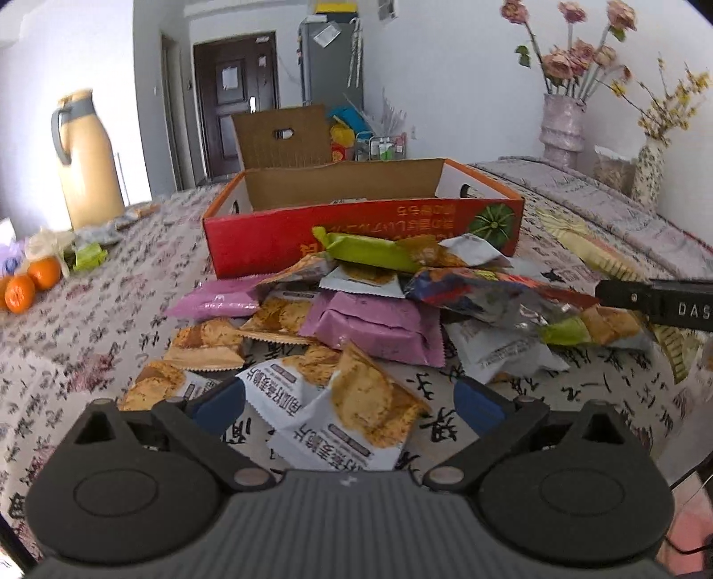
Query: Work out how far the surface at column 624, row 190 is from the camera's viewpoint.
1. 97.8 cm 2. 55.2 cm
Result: 2
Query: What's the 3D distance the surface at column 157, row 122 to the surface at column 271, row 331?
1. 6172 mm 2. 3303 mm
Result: 2
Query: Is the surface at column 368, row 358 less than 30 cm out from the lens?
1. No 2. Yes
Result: 2
